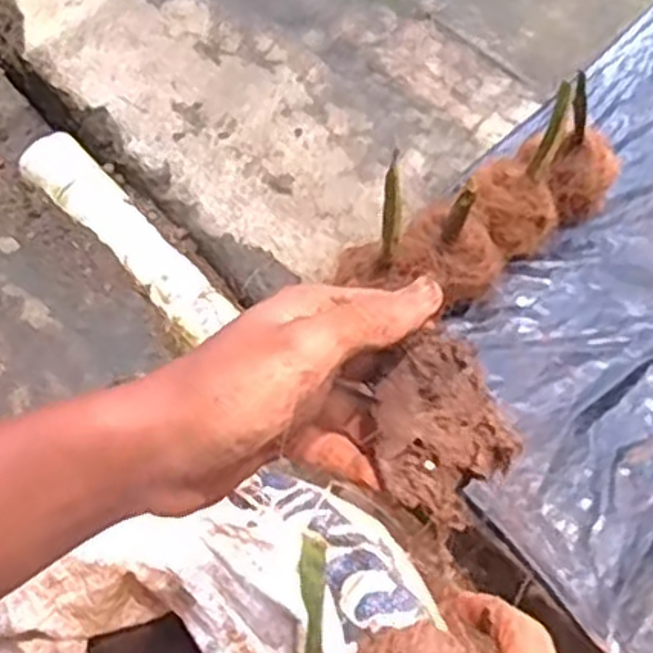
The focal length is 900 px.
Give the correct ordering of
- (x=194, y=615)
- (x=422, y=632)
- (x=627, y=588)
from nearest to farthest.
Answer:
(x=422, y=632)
(x=194, y=615)
(x=627, y=588)

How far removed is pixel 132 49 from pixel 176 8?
97mm

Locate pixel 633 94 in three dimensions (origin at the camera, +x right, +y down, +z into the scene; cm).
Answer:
(36.4, -28.6, 116.7)

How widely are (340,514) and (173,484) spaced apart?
1.516ft

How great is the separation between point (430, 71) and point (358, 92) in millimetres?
104

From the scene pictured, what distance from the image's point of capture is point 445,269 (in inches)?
35.91

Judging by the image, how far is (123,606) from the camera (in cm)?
70.2

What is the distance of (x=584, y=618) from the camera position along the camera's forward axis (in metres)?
0.87

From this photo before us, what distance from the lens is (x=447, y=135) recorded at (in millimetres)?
1108

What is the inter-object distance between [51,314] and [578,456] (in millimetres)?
552

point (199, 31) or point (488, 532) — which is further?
point (199, 31)

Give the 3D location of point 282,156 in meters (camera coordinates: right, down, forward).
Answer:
(-0.055, -0.203, 1.071)

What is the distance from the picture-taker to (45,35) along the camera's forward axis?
1139 mm

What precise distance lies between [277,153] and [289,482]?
1.421 ft

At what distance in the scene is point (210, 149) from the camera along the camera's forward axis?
1076 mm

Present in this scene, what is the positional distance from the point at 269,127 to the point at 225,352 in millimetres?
801

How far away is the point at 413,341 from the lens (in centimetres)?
38.2

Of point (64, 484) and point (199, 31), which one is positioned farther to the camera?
point (199, 31)

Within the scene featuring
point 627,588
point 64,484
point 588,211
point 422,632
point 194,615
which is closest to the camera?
point 64,484

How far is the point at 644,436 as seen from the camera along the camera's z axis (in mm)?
947

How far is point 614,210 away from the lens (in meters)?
1.08

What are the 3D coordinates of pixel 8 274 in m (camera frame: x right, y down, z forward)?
(-0.360, -0.058, 0.974)

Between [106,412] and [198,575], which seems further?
[198,575]
